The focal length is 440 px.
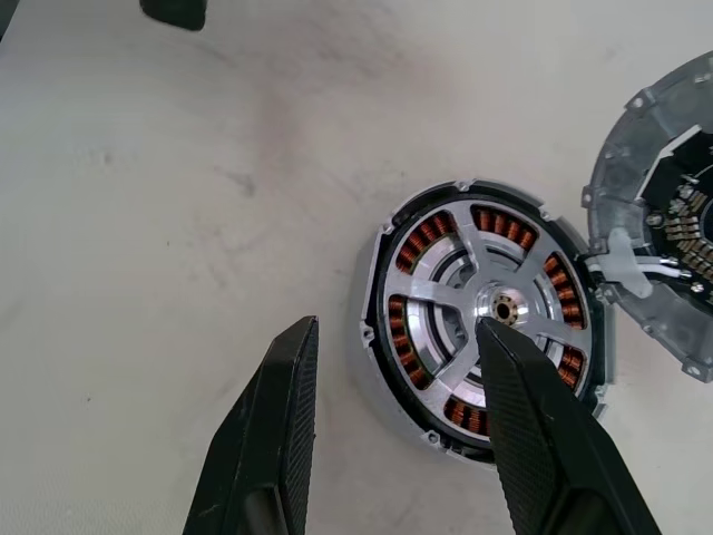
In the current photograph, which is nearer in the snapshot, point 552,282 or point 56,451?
point 56,451

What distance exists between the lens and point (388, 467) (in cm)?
14.4

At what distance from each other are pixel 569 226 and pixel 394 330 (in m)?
0.078

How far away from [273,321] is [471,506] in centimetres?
9.2

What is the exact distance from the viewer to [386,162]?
0.180 meters

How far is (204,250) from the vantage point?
148mm

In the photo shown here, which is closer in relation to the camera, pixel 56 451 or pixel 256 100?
pixel 56 451

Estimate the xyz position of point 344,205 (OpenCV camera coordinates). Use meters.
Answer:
(-0.002, -0.023, 0.168)

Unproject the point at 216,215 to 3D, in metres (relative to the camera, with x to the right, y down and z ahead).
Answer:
(-0.047, -0.017, 0.153)

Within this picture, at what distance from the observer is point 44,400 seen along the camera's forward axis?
0.399 ft

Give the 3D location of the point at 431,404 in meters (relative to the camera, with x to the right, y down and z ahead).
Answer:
(0.023, 0.040, 0.127)

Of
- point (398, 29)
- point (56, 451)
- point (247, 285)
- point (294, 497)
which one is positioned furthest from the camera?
point (398, 29)

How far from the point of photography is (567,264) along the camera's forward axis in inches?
6.22

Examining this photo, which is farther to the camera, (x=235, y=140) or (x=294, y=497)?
(x=235, y=140)

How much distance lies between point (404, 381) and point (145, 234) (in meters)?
0.095

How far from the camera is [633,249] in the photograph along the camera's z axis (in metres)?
0.143

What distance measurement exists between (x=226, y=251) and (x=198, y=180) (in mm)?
28

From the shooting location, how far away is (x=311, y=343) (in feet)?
0.297

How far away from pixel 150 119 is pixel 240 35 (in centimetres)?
5.5

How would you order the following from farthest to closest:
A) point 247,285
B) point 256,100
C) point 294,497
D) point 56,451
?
point 256,100 → point 247,285 → point 56,451 → point 294,497

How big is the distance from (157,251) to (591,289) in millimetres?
152

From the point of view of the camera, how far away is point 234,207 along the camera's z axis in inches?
6.12

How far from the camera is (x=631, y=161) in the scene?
13.5cm
